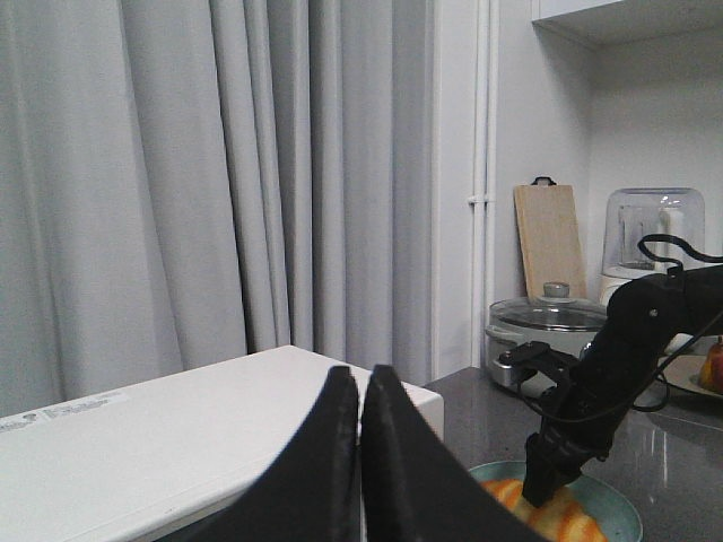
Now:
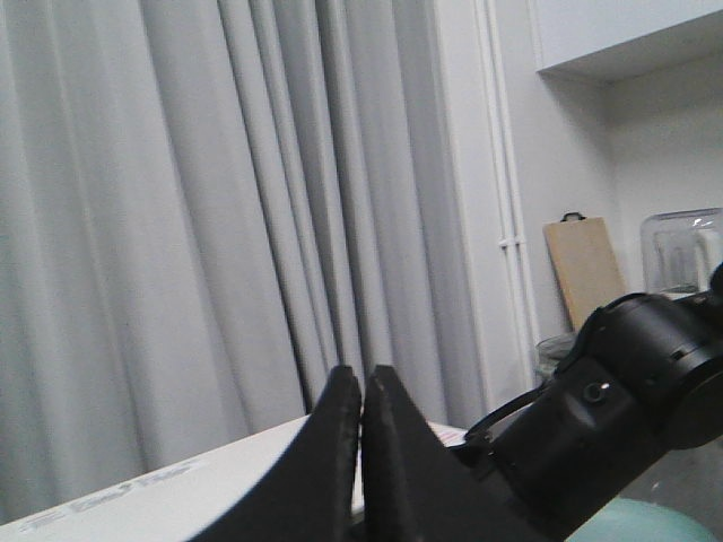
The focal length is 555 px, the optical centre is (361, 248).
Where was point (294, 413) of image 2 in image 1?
[234, 353]
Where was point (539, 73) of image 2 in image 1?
[533, 24]
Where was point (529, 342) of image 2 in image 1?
[482, 302]
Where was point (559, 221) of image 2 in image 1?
[530, 184]
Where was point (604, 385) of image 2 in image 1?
moved
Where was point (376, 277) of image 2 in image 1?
[337, 219]
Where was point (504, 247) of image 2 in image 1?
[472, 204]
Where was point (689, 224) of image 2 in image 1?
[656, 200]
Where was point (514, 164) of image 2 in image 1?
[494, 117]
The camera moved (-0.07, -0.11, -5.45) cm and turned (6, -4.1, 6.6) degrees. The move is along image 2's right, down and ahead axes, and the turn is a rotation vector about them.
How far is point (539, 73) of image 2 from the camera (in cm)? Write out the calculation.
Same point in image 1: (533, 24)
Lens distortion: small
Without the rotation = (533, 24) rotated by (-6, 4.1, -6.6) degrees = (547, 65)
Shift in x = 547 - 539 = 8 px, too small to triangulate
Depth: about 133.9 cm
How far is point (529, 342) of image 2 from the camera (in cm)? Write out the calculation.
Same point in image 1: (482, 302)
Lens distortion: small
Without the rotation = (482, 302) rotated by (-6, 4.1, -6.6) degrees = (535, 346)
Shift in x = 535 - 529 = 6 px, too small to triangulate
Depth: about 116.0 cm
